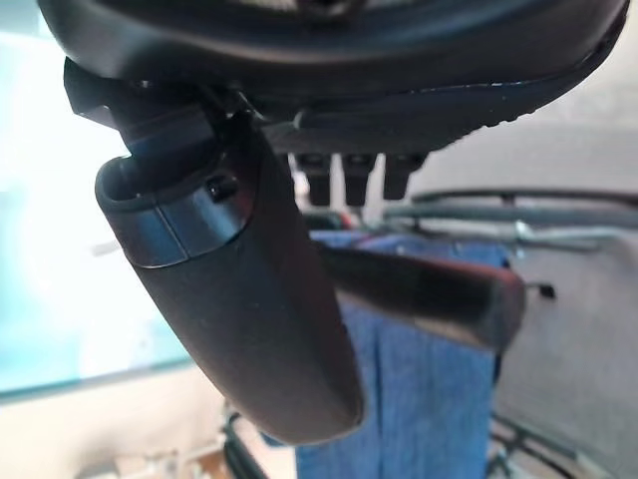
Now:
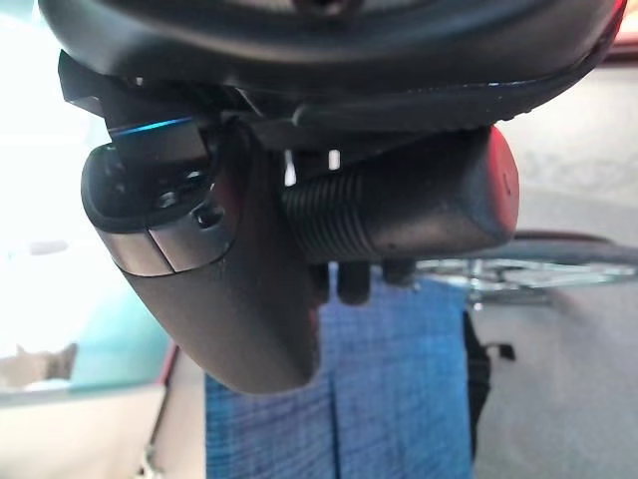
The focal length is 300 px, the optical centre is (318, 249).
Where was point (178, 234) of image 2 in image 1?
moved
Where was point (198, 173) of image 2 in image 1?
moved
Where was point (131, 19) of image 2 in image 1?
on the gripper
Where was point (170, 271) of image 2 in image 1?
on the gripper
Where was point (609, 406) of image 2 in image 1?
out of view
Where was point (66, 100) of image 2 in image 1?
on the gripper
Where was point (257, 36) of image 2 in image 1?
on the gripper
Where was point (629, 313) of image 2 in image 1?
out of view
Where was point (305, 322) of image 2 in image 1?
on the gripper
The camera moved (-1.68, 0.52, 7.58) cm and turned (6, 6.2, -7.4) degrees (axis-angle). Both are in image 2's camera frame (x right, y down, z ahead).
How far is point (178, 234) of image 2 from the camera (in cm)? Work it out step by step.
Same point in image 1: it moved, so can't triangulate
Depth by eye: about 5.4 cm
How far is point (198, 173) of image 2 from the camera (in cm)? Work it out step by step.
Same point in image 1: it moved, so can't triangulate
Depth by eye: about 5.6 cm
